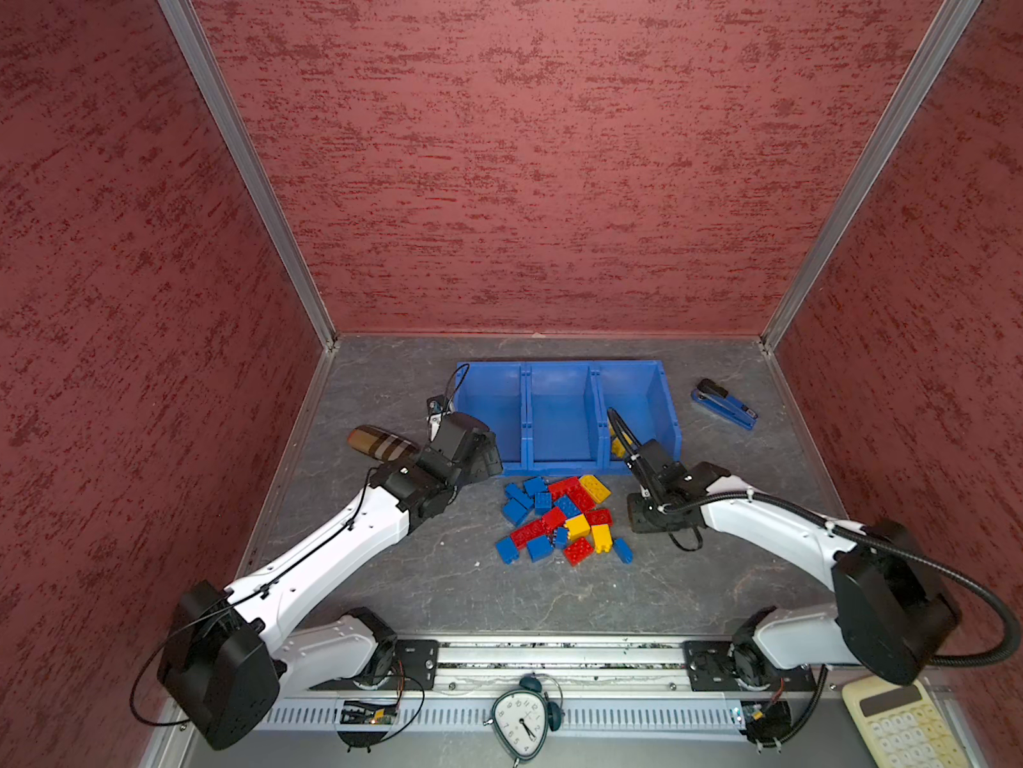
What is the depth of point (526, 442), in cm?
91.5
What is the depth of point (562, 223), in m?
0.999
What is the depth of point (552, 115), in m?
0.832
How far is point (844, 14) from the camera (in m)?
0.722
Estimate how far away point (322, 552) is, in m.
0.473
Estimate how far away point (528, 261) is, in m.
1.082
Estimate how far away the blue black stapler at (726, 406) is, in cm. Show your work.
Opposite edges: (696, 386), (757, 427)
Physical size ≈ 16.0 cm
Apparent size = √((757 - 696)² + (427 - 386)²) = 73 px
Focal length ≈ 460 px
Distance from the camera = focal length · physical size / apparent size = 460 · 16.0 / 73 = 100.8 cm
